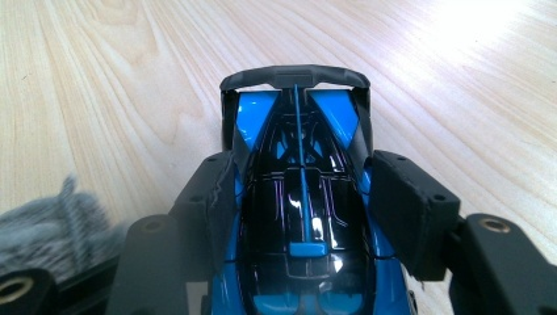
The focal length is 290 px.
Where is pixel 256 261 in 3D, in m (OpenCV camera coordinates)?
(-0.006, 0.029, 0.080)

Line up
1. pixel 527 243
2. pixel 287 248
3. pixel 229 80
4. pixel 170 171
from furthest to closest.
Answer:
pixel 170 171
pixel 229 80
pixel 287 248
pixel 527 243

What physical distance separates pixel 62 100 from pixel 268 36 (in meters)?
0.14

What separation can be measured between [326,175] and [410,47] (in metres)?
0.15

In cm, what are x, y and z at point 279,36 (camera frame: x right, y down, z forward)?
(0.1, -9.0, 21.0)

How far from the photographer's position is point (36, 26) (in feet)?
0.74

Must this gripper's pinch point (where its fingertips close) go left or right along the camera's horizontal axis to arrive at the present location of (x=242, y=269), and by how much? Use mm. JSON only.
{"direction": "left", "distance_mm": 19}

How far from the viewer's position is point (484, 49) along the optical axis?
0.20 metres

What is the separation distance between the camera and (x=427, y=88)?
0.17 m

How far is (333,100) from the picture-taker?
116 millimetres

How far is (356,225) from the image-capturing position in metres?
0.09

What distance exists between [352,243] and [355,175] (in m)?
0.02

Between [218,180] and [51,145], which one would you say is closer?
[218,180]

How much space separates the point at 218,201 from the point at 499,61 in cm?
21.3

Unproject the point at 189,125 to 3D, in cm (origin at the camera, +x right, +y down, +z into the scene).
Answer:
(-4.9, -1.8, 16.0)

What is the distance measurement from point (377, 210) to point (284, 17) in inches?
7.48

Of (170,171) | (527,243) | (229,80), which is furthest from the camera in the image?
(170,171)

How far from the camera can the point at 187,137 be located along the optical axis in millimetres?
155

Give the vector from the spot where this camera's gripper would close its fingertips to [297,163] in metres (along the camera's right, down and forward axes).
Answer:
(-0.002, -0.006, -0.016)

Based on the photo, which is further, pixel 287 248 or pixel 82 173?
pixel 82 173

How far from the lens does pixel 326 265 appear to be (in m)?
0.08

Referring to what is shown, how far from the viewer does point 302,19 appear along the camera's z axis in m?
0.22

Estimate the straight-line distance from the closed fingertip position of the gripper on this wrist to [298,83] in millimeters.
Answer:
42

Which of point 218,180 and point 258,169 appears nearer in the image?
point 218,180

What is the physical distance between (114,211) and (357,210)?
0.354ft

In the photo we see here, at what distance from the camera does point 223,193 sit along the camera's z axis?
0.255 feet

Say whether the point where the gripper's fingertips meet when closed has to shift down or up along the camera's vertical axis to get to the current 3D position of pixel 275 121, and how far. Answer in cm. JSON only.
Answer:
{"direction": "up", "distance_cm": 2.2}
